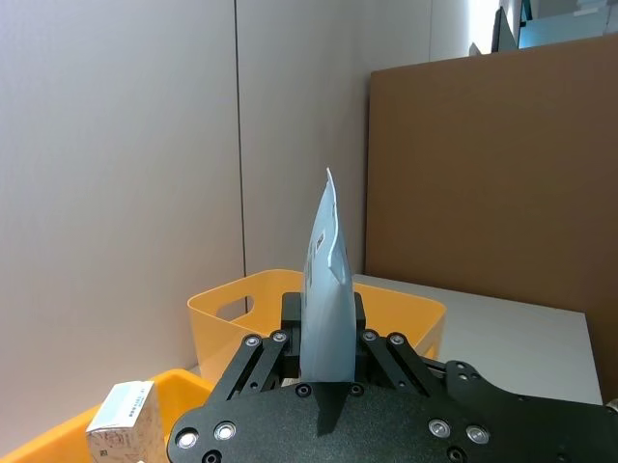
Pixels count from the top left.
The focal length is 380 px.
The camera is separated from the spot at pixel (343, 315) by 0.129 meters.
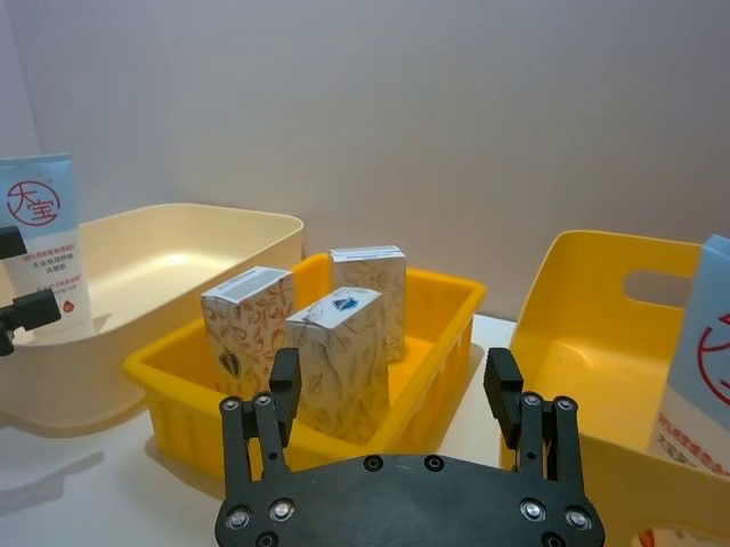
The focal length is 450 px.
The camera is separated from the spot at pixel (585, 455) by 0.163 meters.
